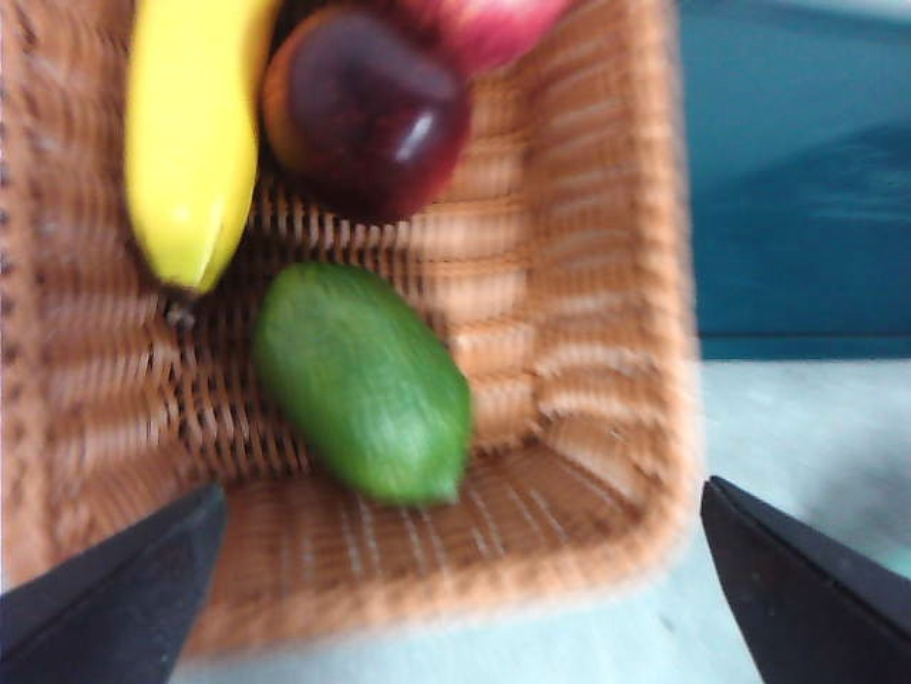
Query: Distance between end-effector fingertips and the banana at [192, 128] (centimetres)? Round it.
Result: approx. 14 cm
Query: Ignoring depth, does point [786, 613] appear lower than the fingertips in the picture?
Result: yes
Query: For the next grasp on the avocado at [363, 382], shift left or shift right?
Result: left
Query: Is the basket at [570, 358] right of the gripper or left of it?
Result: right
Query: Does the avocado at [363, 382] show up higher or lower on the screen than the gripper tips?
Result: higher
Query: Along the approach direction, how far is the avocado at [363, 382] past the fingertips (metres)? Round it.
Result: approx. 0.07 m
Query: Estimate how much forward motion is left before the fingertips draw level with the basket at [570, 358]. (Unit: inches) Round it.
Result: approx. 5 in
